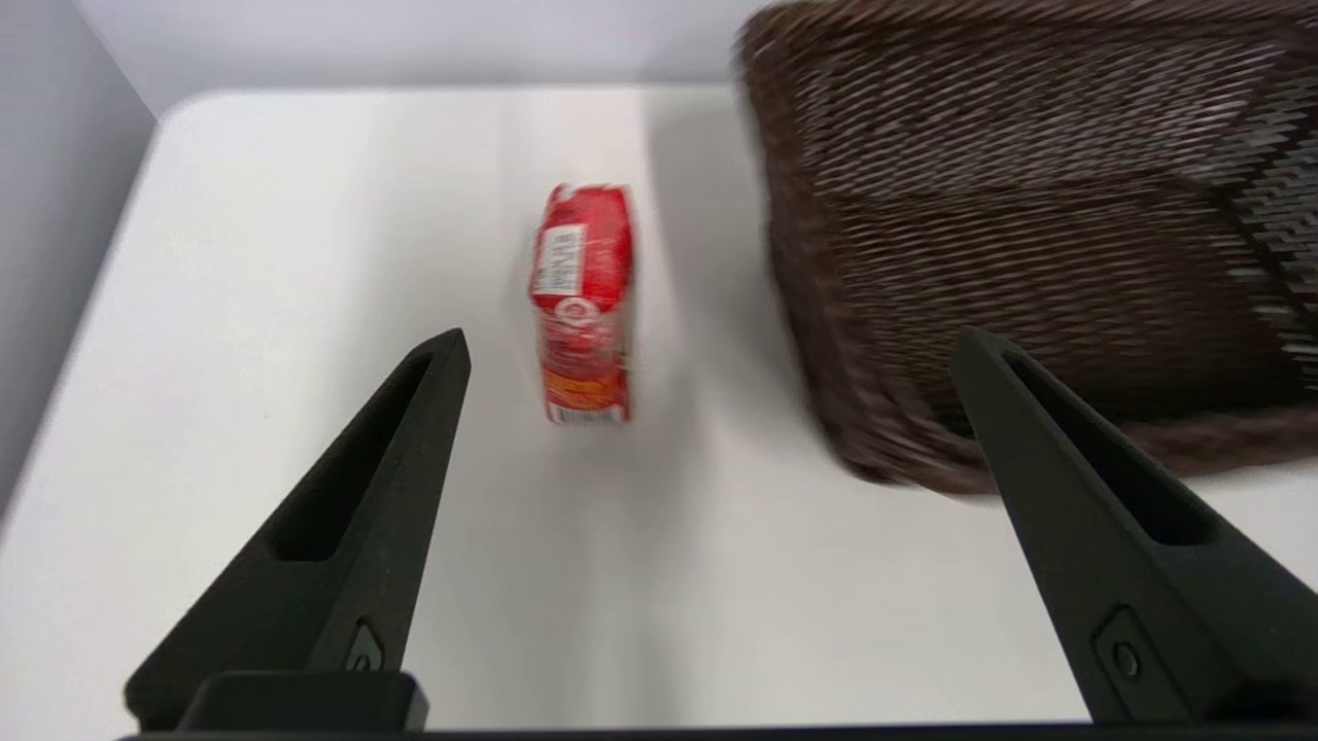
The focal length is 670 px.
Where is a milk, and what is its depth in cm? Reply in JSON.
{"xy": [582, 298], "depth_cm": 20.8}
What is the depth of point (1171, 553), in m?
0.074
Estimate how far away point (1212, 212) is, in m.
0.353
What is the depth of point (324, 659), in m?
0.066
